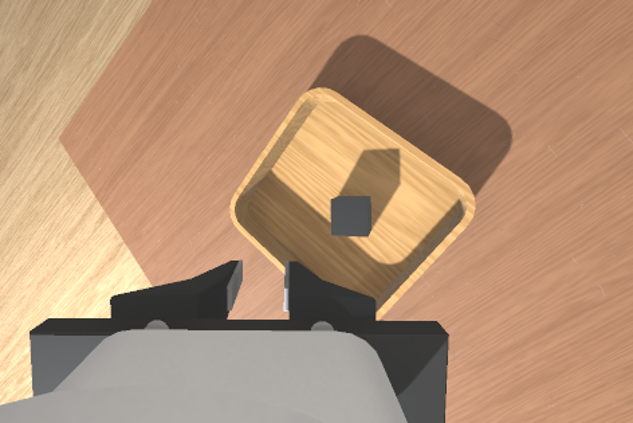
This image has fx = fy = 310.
Tell me whether the jaws would still fall short of the tray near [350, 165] once pushed 20 inches along their axis. No
Tell me which way, left or right, the TCP should go for the tray. Right
How far left/right, up/down and in/out from the fingertips is pixel [584, 79]? Right by 11.0 inches, then up by 4.4 inches, then forward by 6.4 inches
How much space is there between your fingertips and the cube? 8.1 inches
